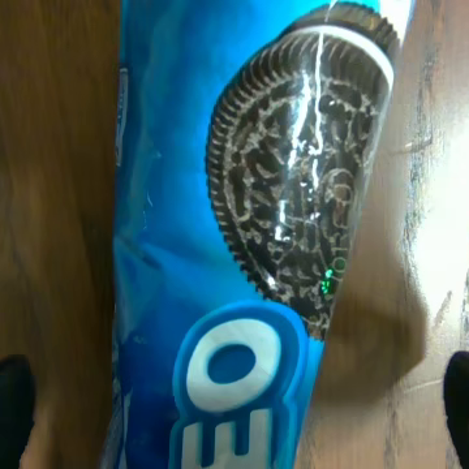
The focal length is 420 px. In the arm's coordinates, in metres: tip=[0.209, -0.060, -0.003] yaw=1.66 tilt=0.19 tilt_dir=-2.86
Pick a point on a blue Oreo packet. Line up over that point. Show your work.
Blue Oreo packet: at (258, 76)
Where the gripper would land: (234, 358)
Gap right in the image ≈ 0.004 m
Gap up in the image ≈ 0.063 m
Image right, in the arm's axes = (cos(yaw), sin(yaw)) = (cos(1.66), sin(1.66)) = (-0.089, 0.996)
Image up, in the arm's axes = (-sin(yaw), cos(yaw)) = (-0.996, -0.089)
Move = gap right × image right + gap up × image up = 0.004 × (-0.089, 0.996) + 0.063 × (-0.996, -0.089) = (-0.063, -0.002) m
Goal = tip + move = (0.209, -0.060) + (-0.063, -0.002) = (0.146, -0.062) m
Length of the move = √((-0.063)² + (-0.002)²) = 0.063 m
Lined up before the move (within 0.02 m)? 0.063 ≥ 0.02, so no
